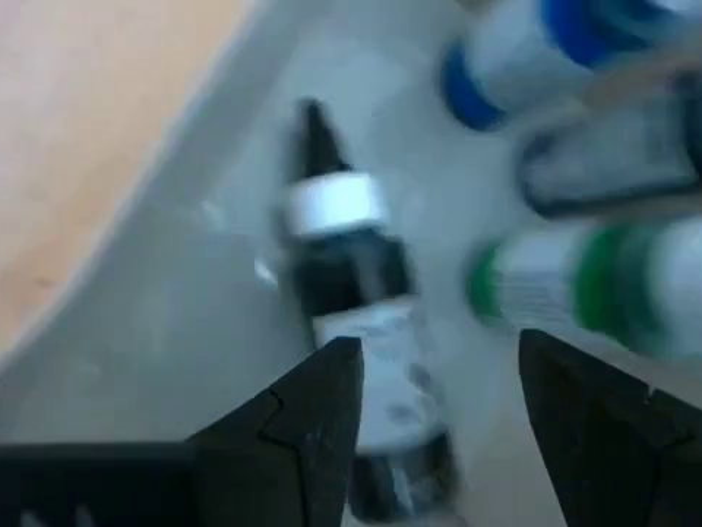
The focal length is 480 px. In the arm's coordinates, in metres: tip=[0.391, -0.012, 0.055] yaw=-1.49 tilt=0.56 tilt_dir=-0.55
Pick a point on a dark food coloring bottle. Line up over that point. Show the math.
Dark food coloring bottle: at (351, 270)
Spot straight below the gripper: (407, 341)
Offset right in the image ≈ -0.015 m
Offset up in the image ≈ 0.019 m
Image right, in the arm's axes = (cos(yaw), sin(yaw)) = (cos(-1.49), sin(-1.49)) = (0.081, -0.997)
Image up, in the arm's axes = (-sin(yaw), cos(yaw)) = (0.997, 0.081)
Move = offset right · image right + offset up · image up = -0.015 · (0.081, -0.997) + 0.019 · (0.997, 0.081) = (0.018, 0.016) m
New position = tip + move = (0.391, -0.012) + (0.018, 0.016) = (0.409, 0.004) m
Length of the move = √(0.018² + 0.016²) = 0.024 m
Lined up to begin with (within 0.02 m)? 0.024 ≥ 0.02, so no
